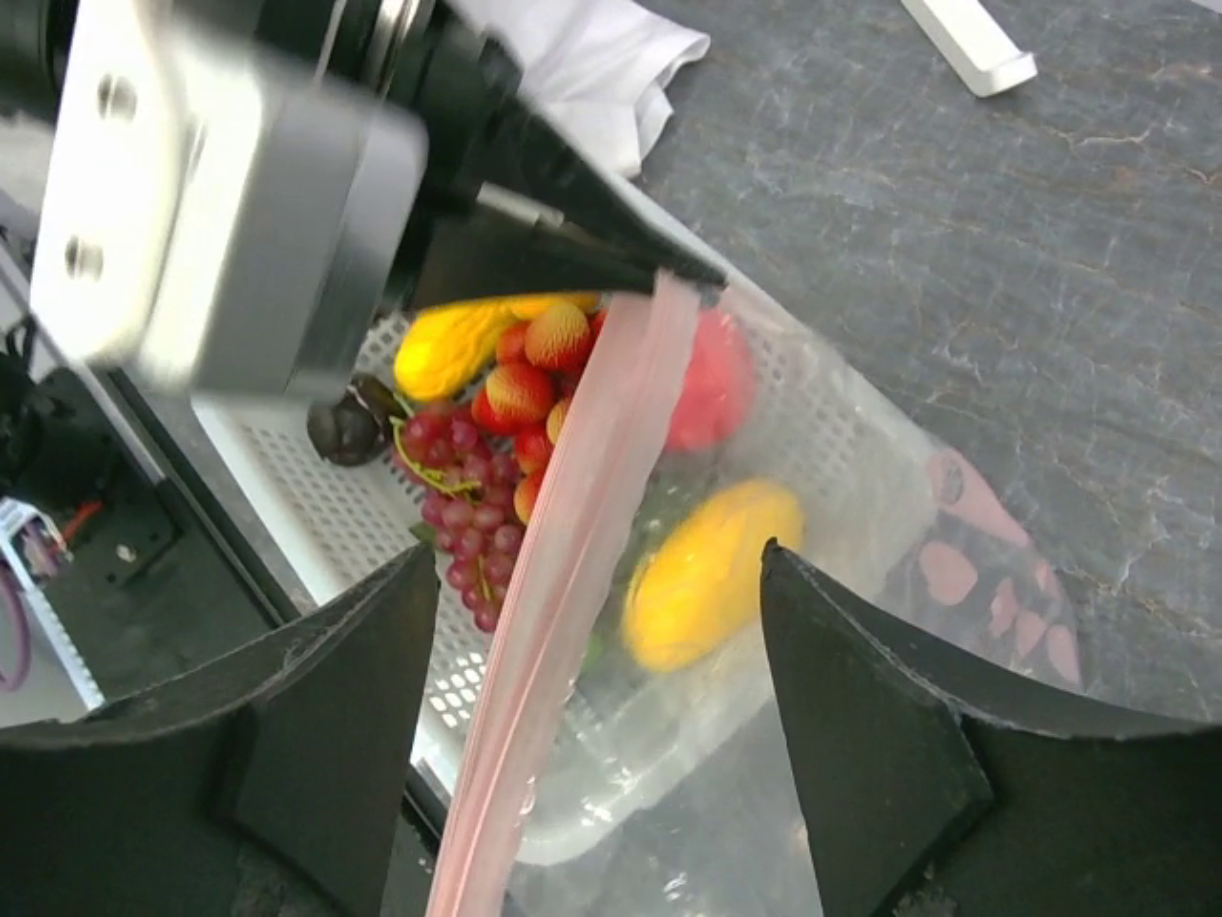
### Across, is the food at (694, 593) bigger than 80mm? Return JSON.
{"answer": false}

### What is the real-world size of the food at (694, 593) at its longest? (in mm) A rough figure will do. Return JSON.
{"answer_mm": 116}

